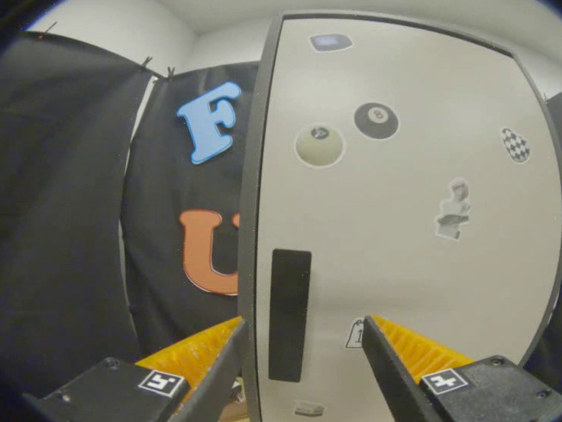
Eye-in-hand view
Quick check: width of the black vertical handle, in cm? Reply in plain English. The black vertical handle is roughly 3.6cm across.
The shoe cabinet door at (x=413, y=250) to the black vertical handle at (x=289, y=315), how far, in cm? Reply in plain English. In the real scene, the shoe cabinet door and the black vertical handle are separated by 13.6cm, point to point.
